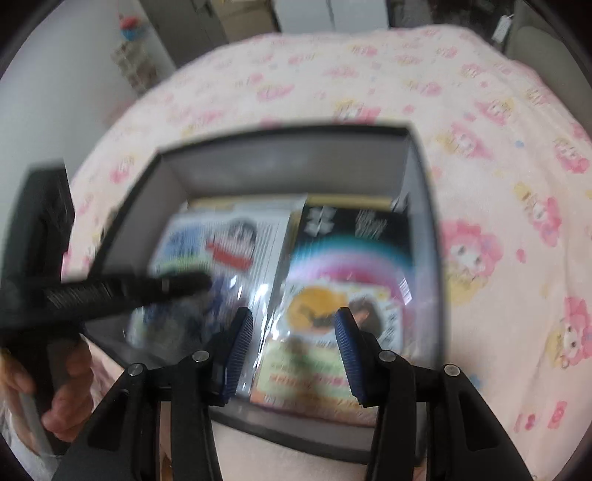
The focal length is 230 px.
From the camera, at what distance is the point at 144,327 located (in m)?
0.19

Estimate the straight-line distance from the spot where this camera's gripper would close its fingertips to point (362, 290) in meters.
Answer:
0.06

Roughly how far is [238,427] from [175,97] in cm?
83.7

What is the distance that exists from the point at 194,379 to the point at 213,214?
197 mm

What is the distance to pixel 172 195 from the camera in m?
0.26

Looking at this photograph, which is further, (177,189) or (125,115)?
(125,115)

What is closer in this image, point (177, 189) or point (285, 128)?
point (285, 128)

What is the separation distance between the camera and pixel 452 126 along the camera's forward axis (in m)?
0.24

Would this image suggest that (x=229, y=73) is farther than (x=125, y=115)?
No

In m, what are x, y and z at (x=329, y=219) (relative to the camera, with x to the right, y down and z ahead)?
(0.031, -0.028, 0.192)

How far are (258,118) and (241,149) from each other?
18.3 centimetres

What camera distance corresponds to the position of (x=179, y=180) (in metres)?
0.27

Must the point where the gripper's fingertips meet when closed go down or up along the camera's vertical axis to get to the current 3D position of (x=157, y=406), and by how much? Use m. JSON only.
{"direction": "down", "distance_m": 0.021}

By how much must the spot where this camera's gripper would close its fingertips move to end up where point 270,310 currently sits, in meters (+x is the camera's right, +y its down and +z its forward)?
(-0.018, 0.007, 0.038)

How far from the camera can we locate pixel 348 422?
117mm

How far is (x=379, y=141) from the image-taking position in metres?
0.17

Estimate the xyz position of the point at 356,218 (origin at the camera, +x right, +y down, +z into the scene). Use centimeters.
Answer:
(5.3, -2.9, 18.6)

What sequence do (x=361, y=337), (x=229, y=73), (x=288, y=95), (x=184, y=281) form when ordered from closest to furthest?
(x=361, y=337) < (x=184, y=281) < (x=288, y=95) < (x=229, y=73)

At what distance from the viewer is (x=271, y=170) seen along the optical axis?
231 mm

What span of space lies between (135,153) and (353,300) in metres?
0.58

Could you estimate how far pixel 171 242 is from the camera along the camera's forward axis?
232 millimetres

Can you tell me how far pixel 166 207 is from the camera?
25.6 cm

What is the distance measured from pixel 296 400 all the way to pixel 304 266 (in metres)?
0.10

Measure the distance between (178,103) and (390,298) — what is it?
74.3 cm

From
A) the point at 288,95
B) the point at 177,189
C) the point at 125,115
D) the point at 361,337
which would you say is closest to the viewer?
the point at 361,337

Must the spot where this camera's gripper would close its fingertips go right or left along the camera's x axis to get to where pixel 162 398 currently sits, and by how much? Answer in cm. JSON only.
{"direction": "left", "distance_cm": 4.9}

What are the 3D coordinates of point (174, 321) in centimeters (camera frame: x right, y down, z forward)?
(-11.1, 6.4, 18.6)
